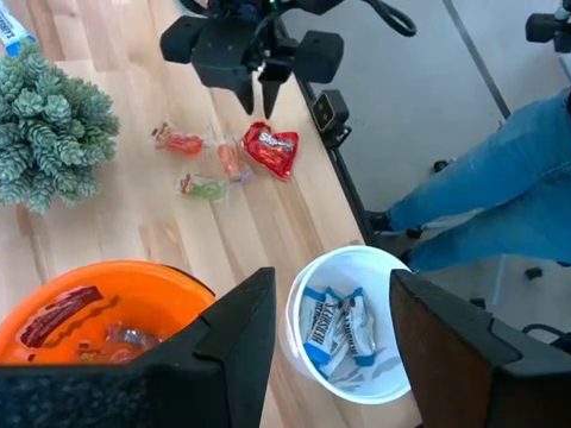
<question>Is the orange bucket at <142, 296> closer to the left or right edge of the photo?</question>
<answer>left</answer>
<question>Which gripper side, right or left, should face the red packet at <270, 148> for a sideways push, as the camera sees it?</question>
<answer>left</answer>
